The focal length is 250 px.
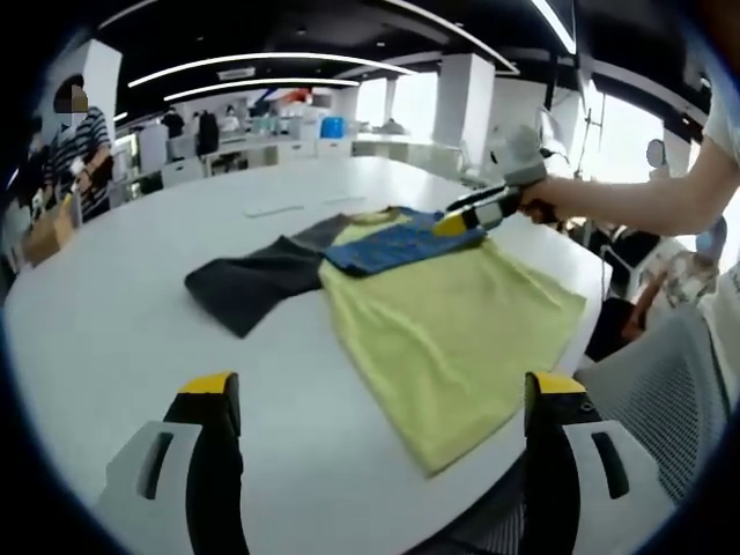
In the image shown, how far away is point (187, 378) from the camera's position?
0.163 m

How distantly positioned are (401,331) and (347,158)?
107.2 centimetres

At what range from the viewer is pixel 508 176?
0.886ft

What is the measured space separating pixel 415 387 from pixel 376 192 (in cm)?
55.8

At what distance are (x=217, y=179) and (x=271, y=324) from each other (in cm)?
87.3

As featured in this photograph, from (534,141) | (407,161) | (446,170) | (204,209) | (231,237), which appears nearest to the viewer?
(534,141)

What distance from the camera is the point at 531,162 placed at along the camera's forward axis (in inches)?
9.80

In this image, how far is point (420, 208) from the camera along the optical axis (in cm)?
57.1

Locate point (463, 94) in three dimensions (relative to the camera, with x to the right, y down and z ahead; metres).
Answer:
(1.402, -3.042, 3.198)

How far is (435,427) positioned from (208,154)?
7.982 feet

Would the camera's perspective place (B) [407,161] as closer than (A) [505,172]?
No

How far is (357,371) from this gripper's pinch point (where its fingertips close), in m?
0.091

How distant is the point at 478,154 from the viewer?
3927mm

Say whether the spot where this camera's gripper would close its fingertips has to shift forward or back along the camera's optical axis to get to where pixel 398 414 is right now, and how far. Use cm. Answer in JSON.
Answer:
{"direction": "forward", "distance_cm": 4.9}

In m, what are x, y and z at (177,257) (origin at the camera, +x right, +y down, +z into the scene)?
(-0.357, -0.028, 0.322)

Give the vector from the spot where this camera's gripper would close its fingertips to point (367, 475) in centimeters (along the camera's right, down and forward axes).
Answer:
(-0.7, 9.2, 0.4)

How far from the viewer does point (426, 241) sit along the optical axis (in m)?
0.413

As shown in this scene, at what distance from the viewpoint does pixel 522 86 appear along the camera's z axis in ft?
10.043

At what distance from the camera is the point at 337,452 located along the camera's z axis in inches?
5.58

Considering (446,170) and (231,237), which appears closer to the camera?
(231,237)

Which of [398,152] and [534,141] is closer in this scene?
[534,141]

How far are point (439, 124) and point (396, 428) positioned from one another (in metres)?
4.821

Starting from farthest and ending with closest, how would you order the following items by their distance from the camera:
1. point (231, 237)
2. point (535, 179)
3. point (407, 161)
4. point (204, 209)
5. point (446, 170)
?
1. point (446, 170)
2. point (407, 161)
3. point (204, 209)
4. point (231, 237)
5. point (535, 179)

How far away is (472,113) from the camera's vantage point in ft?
11.097

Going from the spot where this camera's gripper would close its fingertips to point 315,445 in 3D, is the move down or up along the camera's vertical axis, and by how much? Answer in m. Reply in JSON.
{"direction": "down", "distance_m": 0.077}

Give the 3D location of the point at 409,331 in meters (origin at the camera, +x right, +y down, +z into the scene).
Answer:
(0.030, 0.060, 0.247)

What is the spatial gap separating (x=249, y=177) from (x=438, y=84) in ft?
14.707
